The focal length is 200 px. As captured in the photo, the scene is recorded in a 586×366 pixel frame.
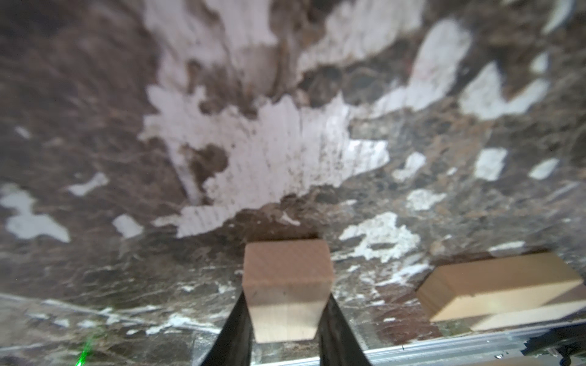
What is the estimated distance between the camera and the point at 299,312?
0.246 feet

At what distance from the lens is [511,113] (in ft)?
0.17

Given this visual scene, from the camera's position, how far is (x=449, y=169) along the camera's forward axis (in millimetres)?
60

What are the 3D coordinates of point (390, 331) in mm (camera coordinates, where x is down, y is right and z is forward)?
(111, 83, 164)

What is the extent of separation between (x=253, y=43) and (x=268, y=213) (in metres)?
0.04

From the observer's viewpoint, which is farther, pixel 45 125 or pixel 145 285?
pixel 145 285

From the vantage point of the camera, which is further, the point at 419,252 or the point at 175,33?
the point at 419,252

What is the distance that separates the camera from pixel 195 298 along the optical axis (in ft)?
0.31

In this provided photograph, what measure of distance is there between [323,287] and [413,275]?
65 millimetres

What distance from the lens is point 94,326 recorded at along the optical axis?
0.10 meters

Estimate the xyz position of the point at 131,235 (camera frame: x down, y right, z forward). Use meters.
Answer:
(0.016, -0.049, 0.065)

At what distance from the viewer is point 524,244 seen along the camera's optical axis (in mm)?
93

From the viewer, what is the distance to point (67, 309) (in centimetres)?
9.1

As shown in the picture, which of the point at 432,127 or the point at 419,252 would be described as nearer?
the point at 432,127

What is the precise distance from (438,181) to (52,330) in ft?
0.60

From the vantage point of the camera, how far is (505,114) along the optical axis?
51mm

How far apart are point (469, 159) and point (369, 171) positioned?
0.096ft

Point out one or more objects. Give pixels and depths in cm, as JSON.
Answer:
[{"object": "tan block", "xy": [287, 275], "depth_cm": 6.2}]
